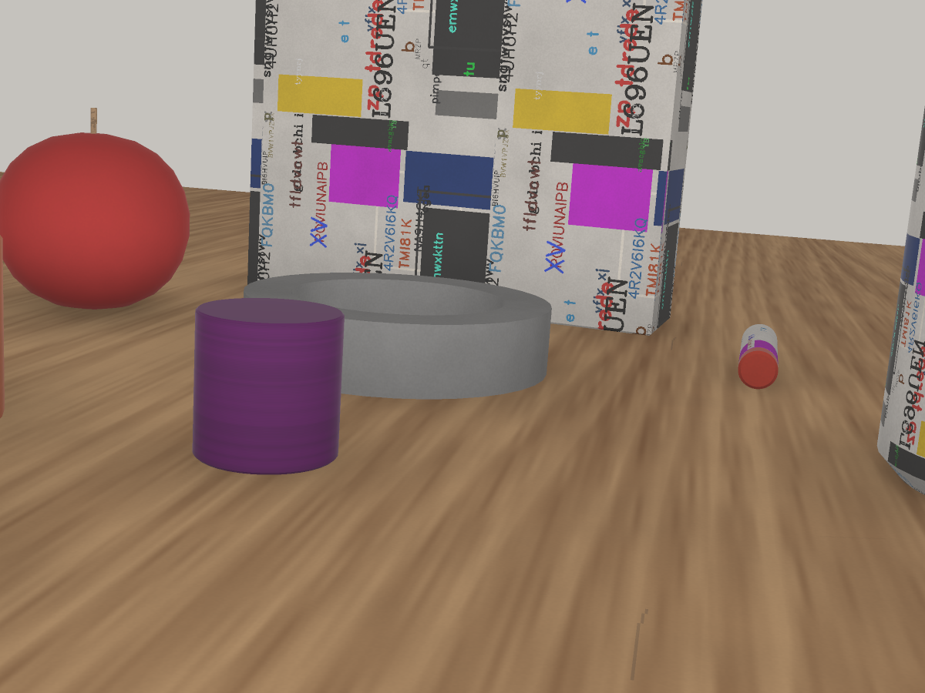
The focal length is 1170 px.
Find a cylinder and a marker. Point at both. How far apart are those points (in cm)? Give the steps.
Cylinder: pixel (267, 385), depth ~ 28.1 cm
Marker: pixel (758, 356), depth ~ 41.3 cm
Offset in the image plane ~ 15.1 cm
Depth offset = 41.3 - 28.1 = 13.2 cm
Total distance = sqrt(offset in the image plane**2 + depth offset**2) = sqrt(15.1**2 + 13.2**2) = 20.1 cm
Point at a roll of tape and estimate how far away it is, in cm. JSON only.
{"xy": [427, 341], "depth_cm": 36.7}
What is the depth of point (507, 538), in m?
0.254
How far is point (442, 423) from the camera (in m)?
0.344
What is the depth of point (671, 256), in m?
0.533
